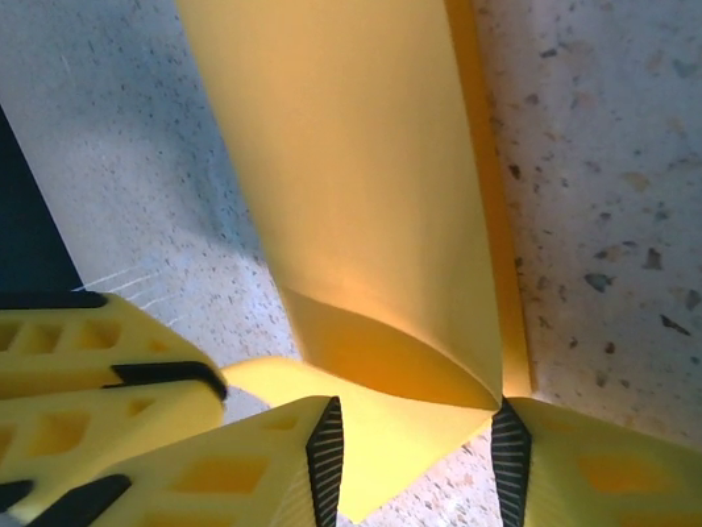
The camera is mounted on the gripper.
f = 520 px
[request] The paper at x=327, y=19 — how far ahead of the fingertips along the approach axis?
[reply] Around 34 mm.
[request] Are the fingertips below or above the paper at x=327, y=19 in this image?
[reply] Below.
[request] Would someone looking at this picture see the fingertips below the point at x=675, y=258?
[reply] Yes.
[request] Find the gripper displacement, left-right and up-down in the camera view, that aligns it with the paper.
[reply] Left: 17 mm, up: 65 mm.
